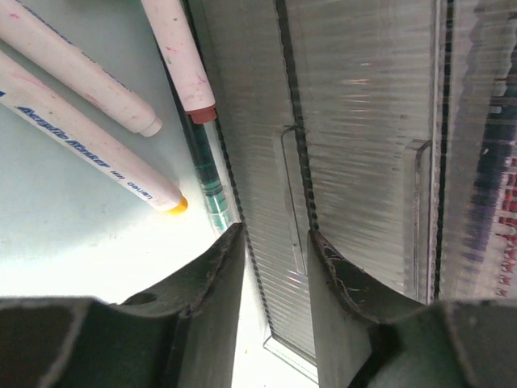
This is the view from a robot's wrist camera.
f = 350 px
Straight-line range from the fingertips to the white marker @ (4, 16): 11.5 centimetres.
